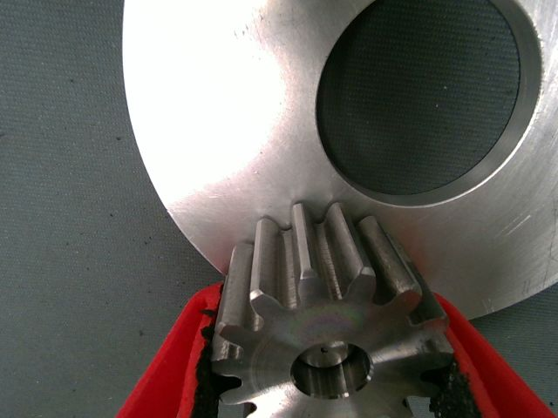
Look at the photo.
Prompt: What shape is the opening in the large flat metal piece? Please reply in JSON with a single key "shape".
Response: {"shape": "circle"}

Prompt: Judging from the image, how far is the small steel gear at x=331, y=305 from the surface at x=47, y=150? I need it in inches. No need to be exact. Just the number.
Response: 3

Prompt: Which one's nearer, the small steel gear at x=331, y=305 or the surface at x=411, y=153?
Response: small steel gear at x=331, y=305

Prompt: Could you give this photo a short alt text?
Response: Red gripper holding a toothed metal gear

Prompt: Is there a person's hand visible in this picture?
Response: No, none is visible.

